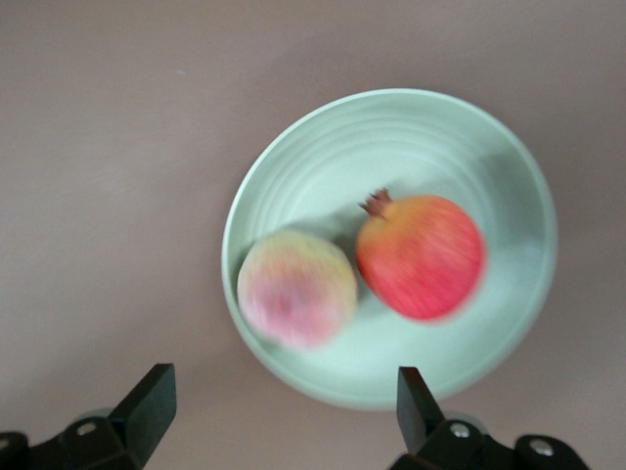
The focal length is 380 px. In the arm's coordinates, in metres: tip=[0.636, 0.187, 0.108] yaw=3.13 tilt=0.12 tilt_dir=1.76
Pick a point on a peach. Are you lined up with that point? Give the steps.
Peach: pixel (296, 284)
Where the gripper would land: (293, 318)
Offset right in the picture ~ 0.003 m
Offset up in the picture ~ 0.020 m
Picture right, in the arm's axes = (cos(yaw), sin(yaw)) = (cos(3.13), sin(3.13)) = (-1.000, 0.012)
Picture up, in the arm's axes = (-sin(yaw), cos(yaw)) = (-0.012, -1.000)
Move = offset right * picture right + offset up * picture up = 0.003 * (-1.000, 0.012) + 0.020 * (-0.012, -1.000) = (-0.003, -0.020) m
Goal = tip + move = (0.636, 0.187) + (-0.003, -0.020) = (0.633, 0.167) m
Distance to move = sqrt((-0.003)**2 + (-0.020)**2) = 0.02022 m
Lined up (within 0.02 m)? 0.02022 >= 0.02, so no
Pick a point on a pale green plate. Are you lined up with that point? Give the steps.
Pale green plate: pixel (401, 141)
Where the gripper would land: (293, 318)
Offset right in the picture ~ 0.074 m
Offset up in the picture ~ 0.098 m
Picture right, in the arm's axes = (cos(yaw), sin(yaw)) = (cos(3.13), sin(3.13)) = (-1.000, 0.012)
Picture up, in the arm's axes = (-sin(yaw), cos(yaw)) = (-0.012, -1.000)
Move = offset right * picture right + offset up * picture up = 0.074 * (-1.000, 0.012) + 0.098 * (-0.012, -1.000) = (-0.075, -0.097) m
Goal = tip + move = (0.636, 0.187) + (-0.075, -0.097) = (0.561, 0.090) m
Distance to move = sqrt((-0.075)**2 + (-0.097)**2) = 0.123 m
Lined up (within 0.02 m)? 0.123 >= 0.02, so no
